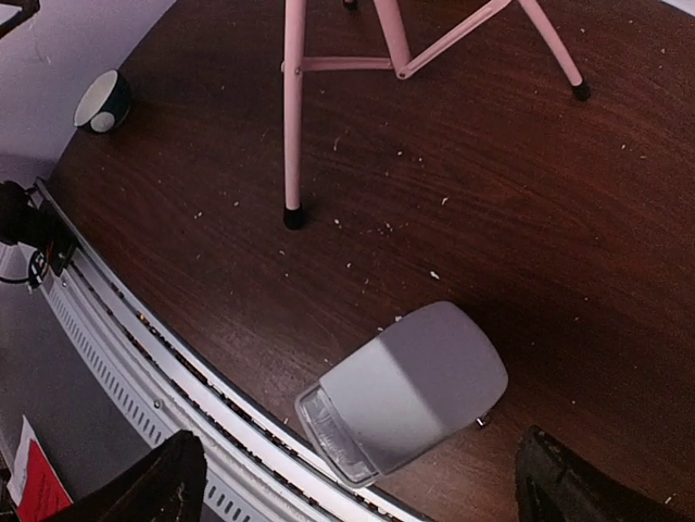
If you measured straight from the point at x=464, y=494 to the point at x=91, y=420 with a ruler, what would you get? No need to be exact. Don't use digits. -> Eighteen inches
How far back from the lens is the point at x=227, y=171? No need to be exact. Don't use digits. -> Sixteen inches
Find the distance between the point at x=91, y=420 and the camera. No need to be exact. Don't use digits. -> Fourteen inches
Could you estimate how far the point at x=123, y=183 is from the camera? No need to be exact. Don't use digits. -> Eighteen inches
